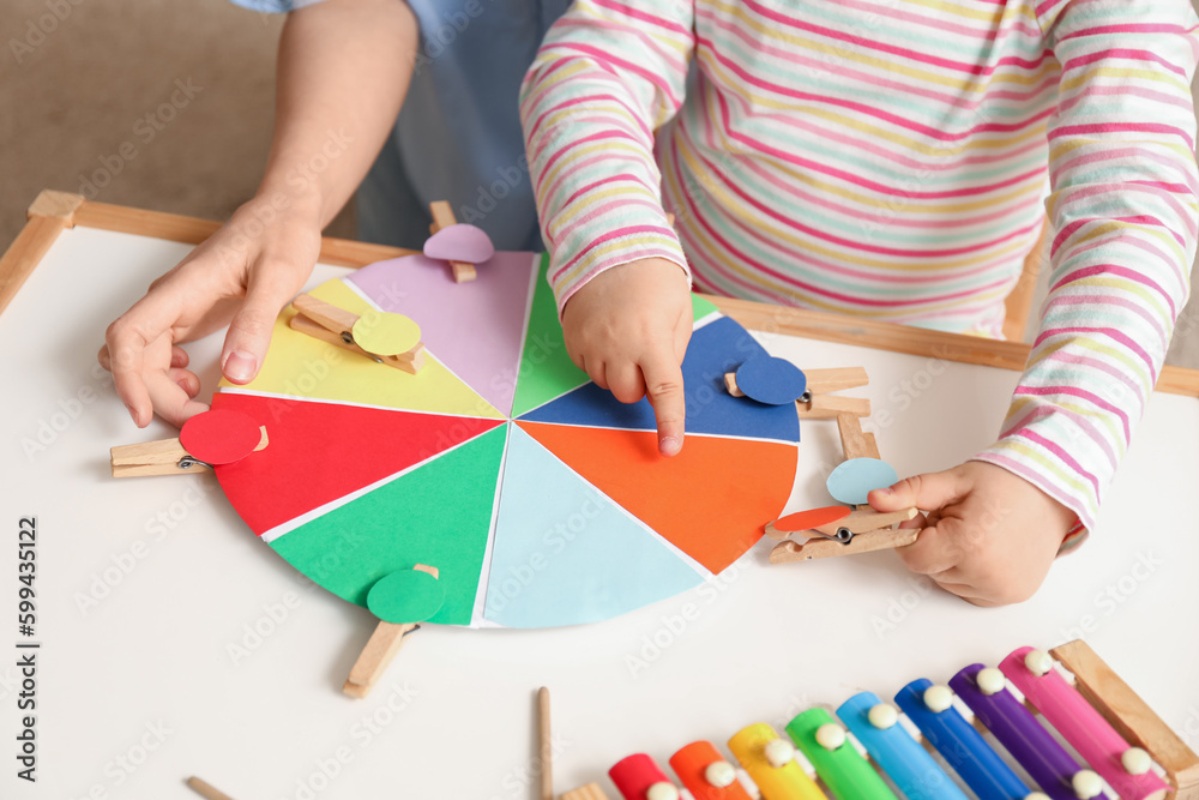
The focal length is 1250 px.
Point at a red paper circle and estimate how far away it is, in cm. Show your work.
Location: (220, 437)
Edge pixels: (179, 438), (261, 435)
Size in pixels = sqrt((261 - 179)^2 + (438 - 435)^2) = 82 px
Actual size ≈ 4.0 cm
Depth = focal length * actual size / size in pixels = 1250 * 4.0 / 82 = 61.0 cm
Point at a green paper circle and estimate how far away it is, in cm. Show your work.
Location: (405, 596)
Edge pixels: (367, 602), (445, 591)
Size in pixels = sqrt((445 - 367)^2 + (602 - 591)^2) = 79 px
Actual size ≈ 3.4 cm
Depth = focal length * actual size / size in pixels = 1250 * 3.4 / 79 = 53.8 cm
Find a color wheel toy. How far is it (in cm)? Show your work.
Location: (493, 457)
Edge pixels: (114, 452), (790, 491)
Size in pixels = sqrt((790 - 114)^2 + (491 - 452)^2) = 677 px
Actual size ≈ 32.8 cm
Depth = focal length * actual size / size in pixels = 1250 * 32.8 / 677 = 60.6 cm
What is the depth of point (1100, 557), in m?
0.60
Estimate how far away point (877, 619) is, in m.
0.57
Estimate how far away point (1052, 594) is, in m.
0.59
